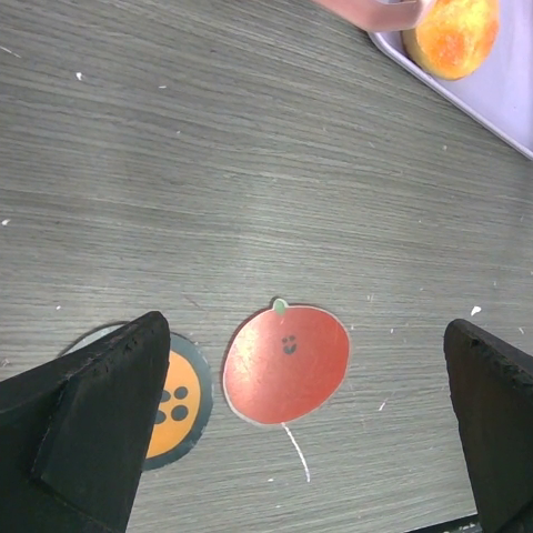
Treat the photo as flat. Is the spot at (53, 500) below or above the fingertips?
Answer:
Below
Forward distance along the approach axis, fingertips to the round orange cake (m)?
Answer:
0.185 m
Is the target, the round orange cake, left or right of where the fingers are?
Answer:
Right
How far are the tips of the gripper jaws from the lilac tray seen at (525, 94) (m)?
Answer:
0.294 m
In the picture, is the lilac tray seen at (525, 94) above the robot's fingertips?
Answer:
Yes
